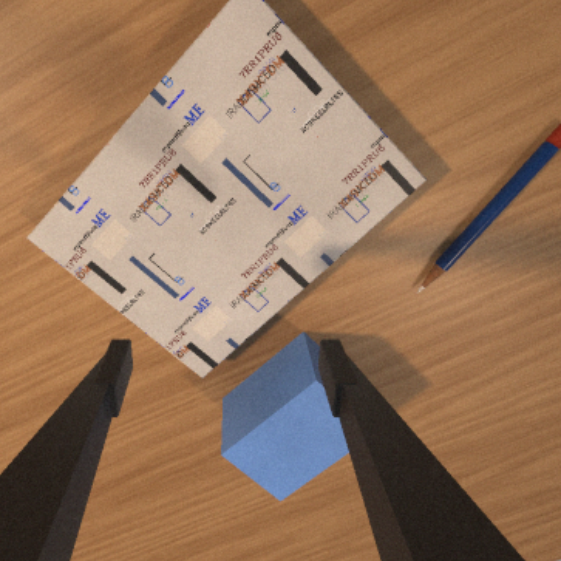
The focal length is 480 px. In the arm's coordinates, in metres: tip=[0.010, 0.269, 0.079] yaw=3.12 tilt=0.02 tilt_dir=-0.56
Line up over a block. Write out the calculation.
Block: pixel (282, 422)
Going straight down, the gripper lands at: (228, 258)
Gap right in the image ≈ 0.030 m
Gap up in the image ≈ -0.083 m
Image right, in the arm's axes = (cos(yaw), sin(yaw)) = (cos(3.12), sin(3.12)) = (-1.000, 0.022)
Image up, in the arm's axes = (-sin(yaw), cos(yaw)) = (-0.022, -1.000)
Move = gap right · image right + gap up · image up = 0.030 · (-1.000, 0.022) + (-0.083) · (-0.022, -1.000) = (-0.028, 0.084) m
Target = tip + move = (0.010, 0.269) + (-0.028, 0.084) = (-0.018, 0.353) m
Distance to move = √((-0.028)² + 0.084²) = 0.089 m
Lined up before the move (within 0.02 m)? 0.089 ≥ 0.02, so no
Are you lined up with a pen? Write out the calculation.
Pen: pixel (499, 201)
Going straight down, the gripper lands at: (228, 258)
Gap right in the image ≈ 0.143 m
Gap up in the image ≈ 0.028 m
Image right, in the arm's axes = (cos(yaw), sin(yaw)) = (cos(3.12), sin(3.12)) = (-1.000, 0.022)
Image up, in the arm's axes = (-sin(yaw), cos(yaw)) = (-0.022, -1.000)
Move = gap right · image right + gap up · image up = 0.143 · (-1.000, 0.022) + 0.028 · (-0.022, -1.000) = (-0.144, -0.025) m
Target = tip + move = (0.010, 0.269) + (-0.144, -0.025) = (-0.134, 0.244) m
Distance to move = √((-0.144)² + (-0.025)²) = 0.146 m
Lined up (within 0.02 m)? 0.146 ≥ 0.02, so no
